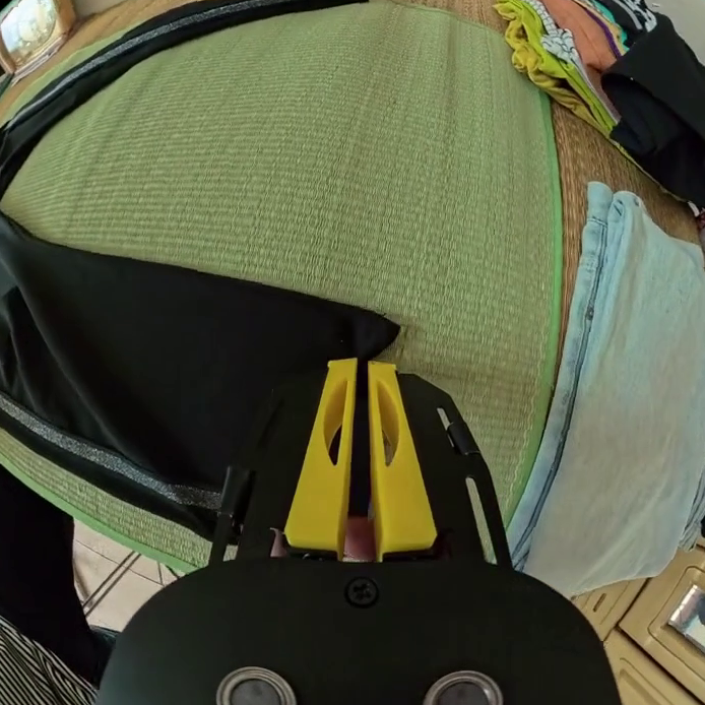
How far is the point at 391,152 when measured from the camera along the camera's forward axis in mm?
167

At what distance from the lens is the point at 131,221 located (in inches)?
6.27

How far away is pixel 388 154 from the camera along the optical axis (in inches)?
6.59

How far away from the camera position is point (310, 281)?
0.162 metres

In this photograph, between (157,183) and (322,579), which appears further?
(157,183)

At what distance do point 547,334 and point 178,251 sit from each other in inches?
9.96

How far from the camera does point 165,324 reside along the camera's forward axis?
0.153 meters

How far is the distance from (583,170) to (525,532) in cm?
31.2

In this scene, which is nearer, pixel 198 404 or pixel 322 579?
pixel 322 579

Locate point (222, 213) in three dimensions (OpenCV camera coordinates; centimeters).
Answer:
(-8.3, -9.0, 16.2)

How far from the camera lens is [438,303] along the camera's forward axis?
0.165 metres

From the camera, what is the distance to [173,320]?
0.153 metres

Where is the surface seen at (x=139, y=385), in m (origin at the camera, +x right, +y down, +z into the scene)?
(-0.134, 0.018, 0.149)

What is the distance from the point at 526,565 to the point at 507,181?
0.268 meters

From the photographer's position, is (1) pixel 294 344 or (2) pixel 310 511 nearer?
(2) pixel 310 511

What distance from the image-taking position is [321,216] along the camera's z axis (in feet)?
0.538

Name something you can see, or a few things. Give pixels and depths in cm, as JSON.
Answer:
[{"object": "pants", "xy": [125, 355], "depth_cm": 15.0}]

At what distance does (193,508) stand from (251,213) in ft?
0.620
